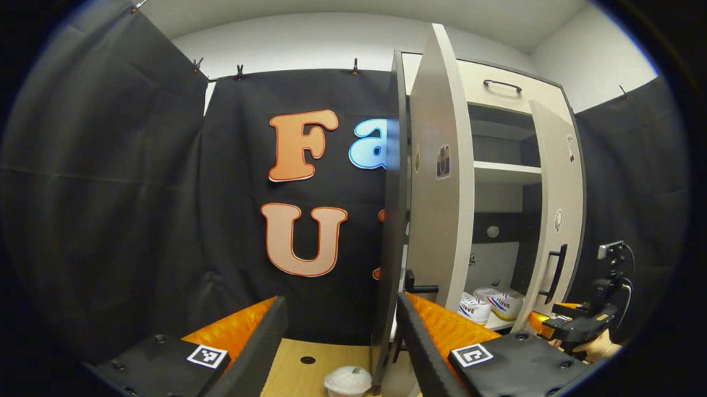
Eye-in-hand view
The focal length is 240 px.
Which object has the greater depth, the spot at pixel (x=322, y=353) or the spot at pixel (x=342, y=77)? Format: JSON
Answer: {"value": "spot at pixel (x=342, y=77)"}
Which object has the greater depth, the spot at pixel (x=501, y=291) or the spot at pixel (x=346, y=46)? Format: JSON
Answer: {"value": "spot at pixel (x=346, y=46)"}
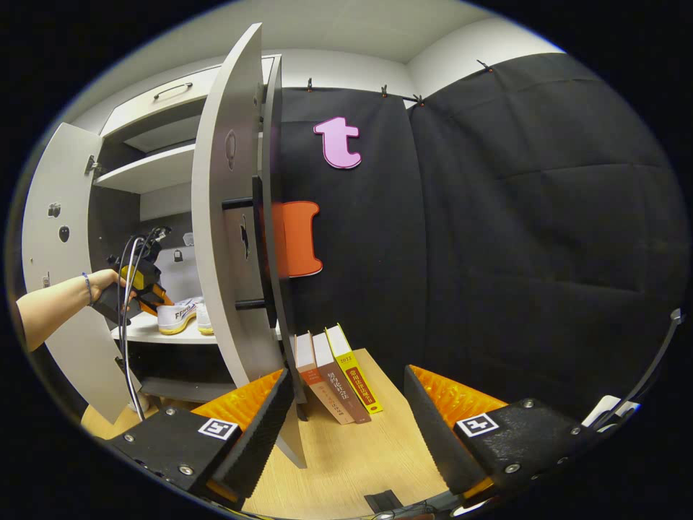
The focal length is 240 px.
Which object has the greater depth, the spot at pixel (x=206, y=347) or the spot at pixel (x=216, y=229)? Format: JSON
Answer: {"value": "spot at pixel (x=206, y=347)"}
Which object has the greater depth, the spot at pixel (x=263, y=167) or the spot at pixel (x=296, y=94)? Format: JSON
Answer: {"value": "spot at pixel (x=296, y=94)"}
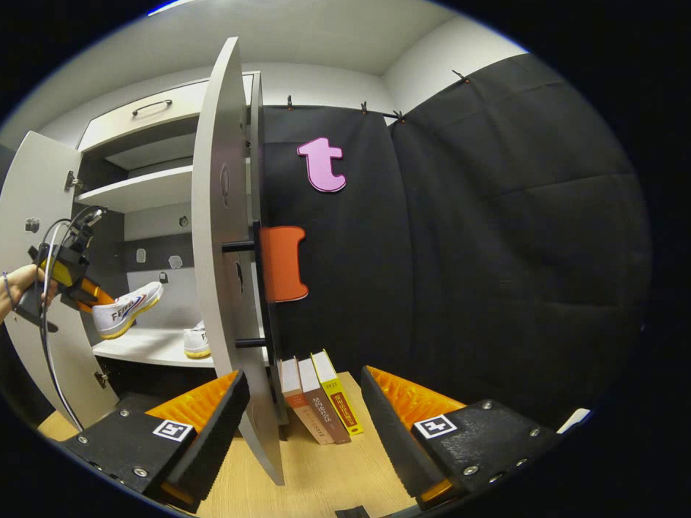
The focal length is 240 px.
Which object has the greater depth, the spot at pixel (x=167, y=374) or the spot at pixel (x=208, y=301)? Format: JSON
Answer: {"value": "spot at pixel (x=167, y=374)"}
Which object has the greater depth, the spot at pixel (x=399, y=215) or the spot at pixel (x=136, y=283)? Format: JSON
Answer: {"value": "spot at pixel (x=399, y=215)"}
